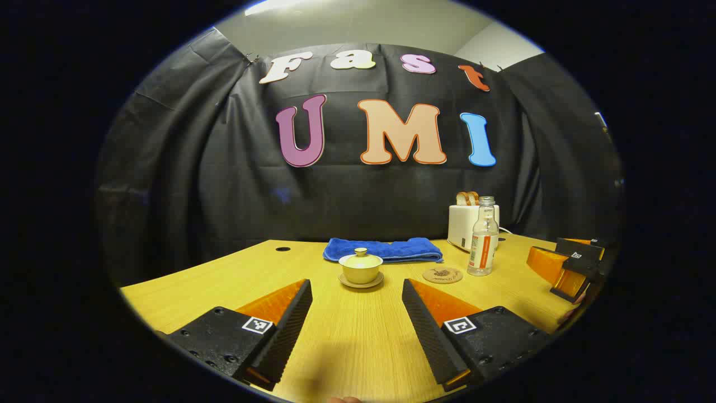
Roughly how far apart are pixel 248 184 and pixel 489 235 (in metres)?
0.837

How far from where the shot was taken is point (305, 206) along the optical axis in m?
0.675

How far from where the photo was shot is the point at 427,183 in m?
0.623

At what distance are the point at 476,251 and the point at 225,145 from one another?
978mm

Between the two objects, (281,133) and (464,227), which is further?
(281,133)

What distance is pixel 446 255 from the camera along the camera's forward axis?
1.523 feet

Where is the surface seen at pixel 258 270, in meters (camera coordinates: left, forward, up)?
(0.235, 0.353, -0.176)

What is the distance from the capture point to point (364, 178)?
63.6cm

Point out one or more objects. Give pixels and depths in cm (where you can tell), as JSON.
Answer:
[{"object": "bench", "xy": [185, 279]}, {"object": "teacup", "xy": [361, 268], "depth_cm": 28.6}]

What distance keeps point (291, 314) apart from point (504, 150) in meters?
0.985

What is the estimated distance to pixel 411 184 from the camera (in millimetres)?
626

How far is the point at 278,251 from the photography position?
1.779 feet

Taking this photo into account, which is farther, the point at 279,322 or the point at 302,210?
the point at 302,210

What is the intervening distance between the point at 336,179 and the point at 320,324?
54.2cm

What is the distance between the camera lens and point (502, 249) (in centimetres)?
42.5

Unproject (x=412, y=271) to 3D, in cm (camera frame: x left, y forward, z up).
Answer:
(-13.0, 37.8, -17.4)

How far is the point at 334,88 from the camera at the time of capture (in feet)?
2.013

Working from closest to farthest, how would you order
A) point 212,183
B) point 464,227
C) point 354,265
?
point 354,265, point 464,227, point 212,183
